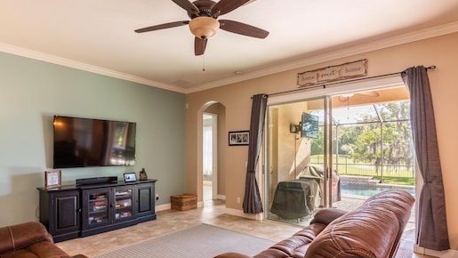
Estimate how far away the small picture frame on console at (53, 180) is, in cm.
406.6
